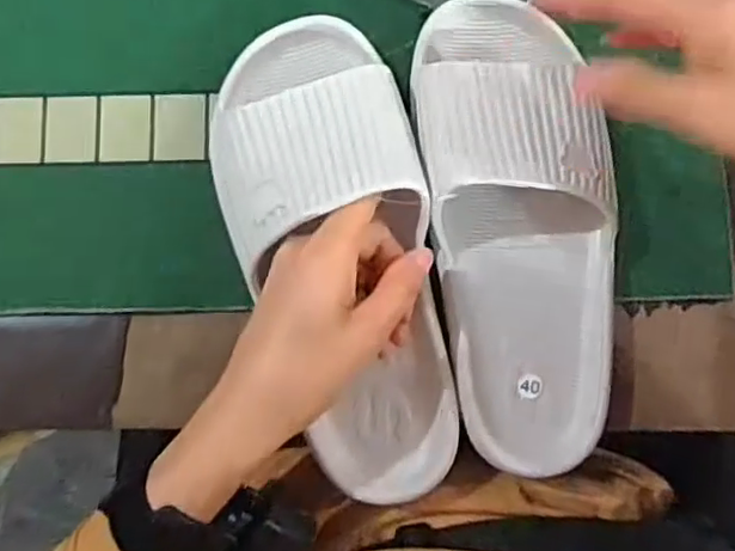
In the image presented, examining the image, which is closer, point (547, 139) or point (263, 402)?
point (263, 402)

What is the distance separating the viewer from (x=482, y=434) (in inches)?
15.42

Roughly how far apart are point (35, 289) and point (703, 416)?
37.5 centimetres

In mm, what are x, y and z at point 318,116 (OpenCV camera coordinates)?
(-24, -81, 367)

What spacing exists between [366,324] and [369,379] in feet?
0.19

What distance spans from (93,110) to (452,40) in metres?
0.21

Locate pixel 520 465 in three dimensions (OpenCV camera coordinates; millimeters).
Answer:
(80, 98, 389)

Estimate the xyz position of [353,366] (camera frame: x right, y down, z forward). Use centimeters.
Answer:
(-0.6, 4.1, 34.1)

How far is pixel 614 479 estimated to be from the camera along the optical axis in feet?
1.50

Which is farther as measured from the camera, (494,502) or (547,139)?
(494,502)

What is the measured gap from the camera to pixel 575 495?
16.93 inches

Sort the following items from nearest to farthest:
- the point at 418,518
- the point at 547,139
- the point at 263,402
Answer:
the point at 263,402 → the point at 547,139 → the point at 418,518

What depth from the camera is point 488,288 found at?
39.4cm

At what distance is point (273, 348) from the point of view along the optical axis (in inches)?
13.09

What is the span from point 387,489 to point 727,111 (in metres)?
0.24

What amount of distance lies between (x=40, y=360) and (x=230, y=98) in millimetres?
177

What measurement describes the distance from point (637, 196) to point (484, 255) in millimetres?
96

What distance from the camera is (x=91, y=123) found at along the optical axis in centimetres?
42.3

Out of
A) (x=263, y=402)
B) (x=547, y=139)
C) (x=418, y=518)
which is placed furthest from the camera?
(x=418, y=518)

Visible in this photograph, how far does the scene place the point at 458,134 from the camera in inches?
14.38

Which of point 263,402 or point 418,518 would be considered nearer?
point 263,402

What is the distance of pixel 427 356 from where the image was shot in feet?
1.28

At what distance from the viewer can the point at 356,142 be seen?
359 millimetres
